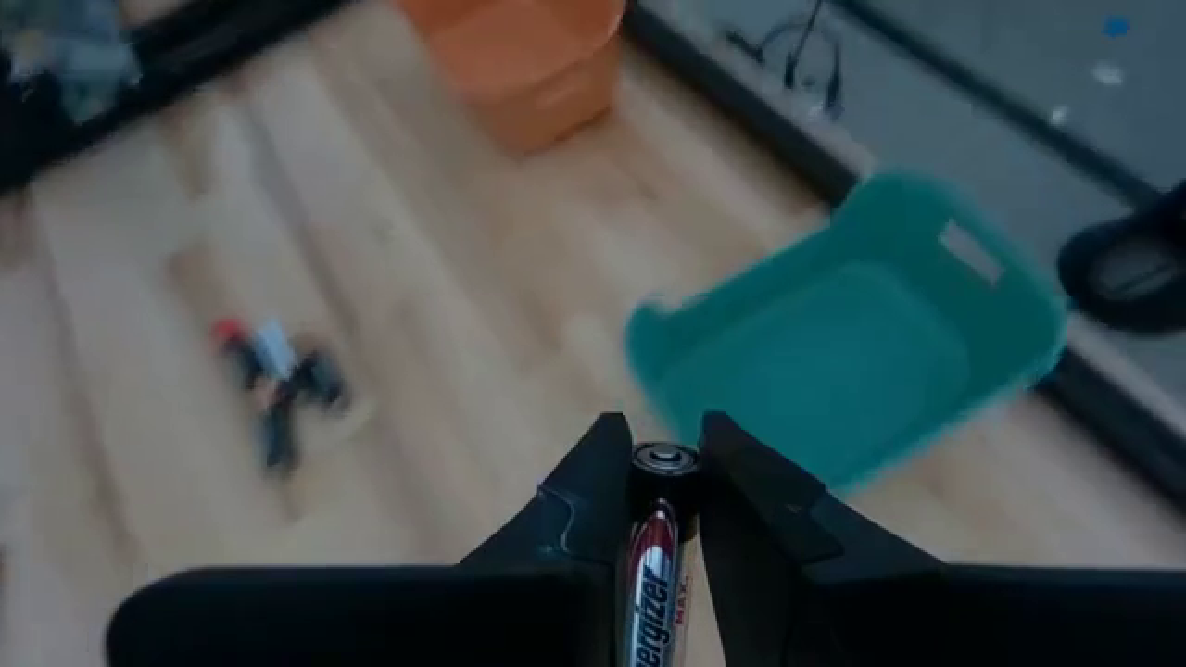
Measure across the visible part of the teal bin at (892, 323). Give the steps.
Physical span ≈ 10.1 cm
Opposite edges: (796, 245), (910, 451)
Apparent span = √((910 − 796)² + (451 − 245)²) = 235 px
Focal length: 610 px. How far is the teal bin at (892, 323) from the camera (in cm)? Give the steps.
Depth = focal length × physical span / apparent span = 610 × 10.1 / 235 = 26.2 cm
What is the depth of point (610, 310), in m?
0.312
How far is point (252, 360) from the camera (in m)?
0.314
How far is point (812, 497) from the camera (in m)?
0.072
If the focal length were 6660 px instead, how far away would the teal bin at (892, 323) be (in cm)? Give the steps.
Depth = focal length × physical span / apparent span = 6660 × 10.1 / 235 = 286.2 cm
